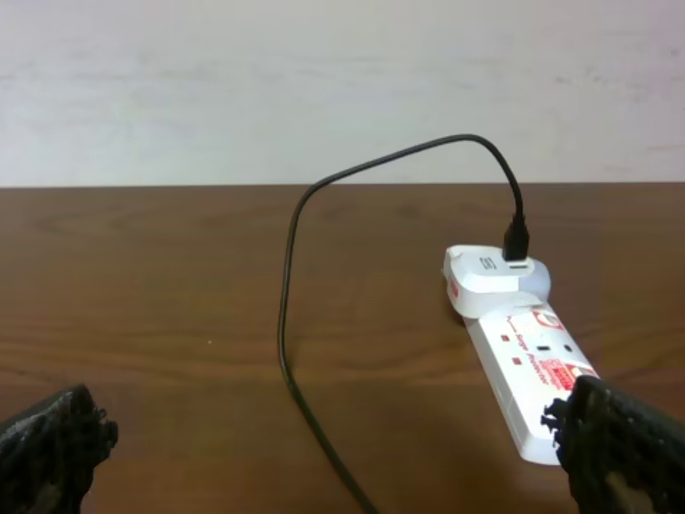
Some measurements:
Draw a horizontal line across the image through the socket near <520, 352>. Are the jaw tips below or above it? Below.
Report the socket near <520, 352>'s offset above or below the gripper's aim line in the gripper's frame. 11.3 cm down.
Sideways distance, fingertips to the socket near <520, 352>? 12.9 cm right.
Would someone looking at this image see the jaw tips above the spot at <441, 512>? Yes.
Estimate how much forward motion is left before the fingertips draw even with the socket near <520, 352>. 18.0 cm.
